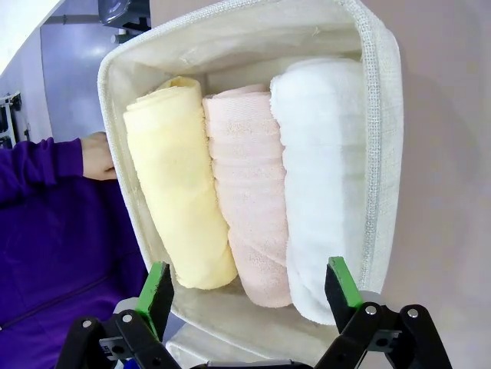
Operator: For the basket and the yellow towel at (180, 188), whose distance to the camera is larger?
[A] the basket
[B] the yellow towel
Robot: [B] the yellow towel
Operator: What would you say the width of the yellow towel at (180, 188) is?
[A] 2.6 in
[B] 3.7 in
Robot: [A] 2.6 in
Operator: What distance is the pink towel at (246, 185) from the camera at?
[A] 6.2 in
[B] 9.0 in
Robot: [B] 9.0 in
